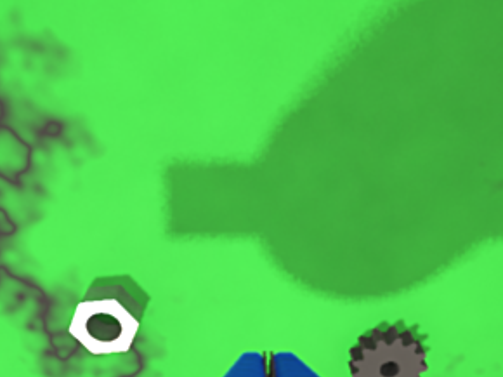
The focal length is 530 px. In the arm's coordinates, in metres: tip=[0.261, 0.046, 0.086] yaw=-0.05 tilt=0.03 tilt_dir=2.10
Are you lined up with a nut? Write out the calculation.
Nut: pixel (104, 332)
Going straight down, the gripper lands at: (260, 294)
Offset right in the image ≈ -0.053 m
Offset up in the image ≈ -0.013 m
Image right, in the arm's axes = (cos(yaw), sin(yaw)) = (cos(-0.05), sin(-0.05)) = (0.999, -0.050)
Image up, in the arm's axes = (-sin(yaw), cos(yaw)) = (0.050, 0.999)
Move = offset right × image right + offset up × image up = -0.053 × (0.999, -0.050) + (-0.013) × (0.050, 0.999) = (-0.054, -0.010) m
Goal = tip + move = (0.261, 0.046) + (-0.054, -0.010) = (0.207, 0.036) m
Distance to move = √((-0.054)² + (-0.010)²) = 0.055 m
Lined up (within 0.02 m)? 0.055 ≥ 0.02, so no
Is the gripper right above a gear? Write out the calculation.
Gear: pixel (391, 372)
Going straight down, the gripper lands at: (260, 294)
Offset right in the image ≈ 0.046 m
Offset up in the image ≈ -0.030 m
Image right, in the arm's axes = (cos(yaw), sin(yaw)) = (cos(-0.05), sin(-0.05)) = (0.999, -0.050)
Image up, in the arm's axes = (-sin(yaw), cos(yaw)) = (0.050, 0.999)
Move = offset right × image right + offset up × image up = 0.046 × (0.999, -0.050) + (-0.030) × (0.050, 0.999) = (0.044, -0.032) m
Goal = tip + move = (0.261, 0.046) + (0.044, -0.032) = (0.305, 0.014) m
Distance to move = √(0.044² + (-0.032)²) = 0.054 m
Lined up (within 0.02 m)? 0.054 ≥ 0.02, so no
